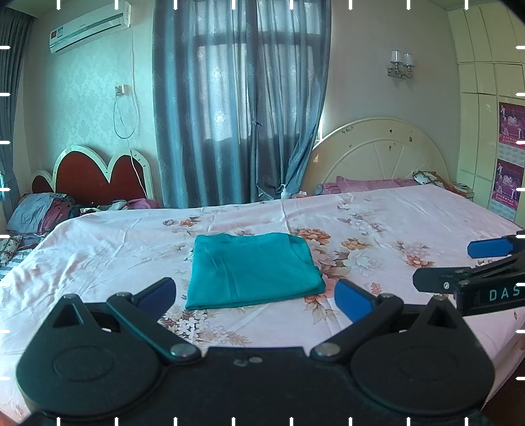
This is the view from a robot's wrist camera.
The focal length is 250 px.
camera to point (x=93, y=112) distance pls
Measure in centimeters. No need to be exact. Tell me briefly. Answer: The distance between the lens and point (x=93, y=112) is 158 centimetres.
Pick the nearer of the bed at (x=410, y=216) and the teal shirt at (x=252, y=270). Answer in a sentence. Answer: Between the bed at (x=410, y=216) and the teal shirt at (x=252, y=270), the lens is nearest to the teal shirt.
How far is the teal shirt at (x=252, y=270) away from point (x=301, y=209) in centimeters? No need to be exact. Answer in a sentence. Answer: From the teal shirt at (x=252, y=270) to point (x=301, y=209) it is 41 centimetres.
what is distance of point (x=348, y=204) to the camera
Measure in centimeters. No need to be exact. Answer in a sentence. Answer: From the viewpoint of this photo, point (x=348, y=204) is 86 centimetres away.
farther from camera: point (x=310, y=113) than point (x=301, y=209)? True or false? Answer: True
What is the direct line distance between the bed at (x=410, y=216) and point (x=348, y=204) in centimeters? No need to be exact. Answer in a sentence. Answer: The distance separating the bed at (x=410, y=216) and point (x=348, y=204) is roughly 23 centimetres.
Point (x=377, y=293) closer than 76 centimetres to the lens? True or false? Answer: True
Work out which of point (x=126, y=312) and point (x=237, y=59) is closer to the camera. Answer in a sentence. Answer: Of point (x=126, y=312) and point (x=237, y=59), the shallower in depth is point (x=126, y=312).
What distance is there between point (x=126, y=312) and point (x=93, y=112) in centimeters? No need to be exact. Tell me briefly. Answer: Going straight from point (x=126, y=312) to point (x=93, y=112) covers 223 centimetres.
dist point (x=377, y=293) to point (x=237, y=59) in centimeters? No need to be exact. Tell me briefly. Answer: Straight-line distance, point (x=377, y=293) to point (x=237, y=59): 179 centimetres.
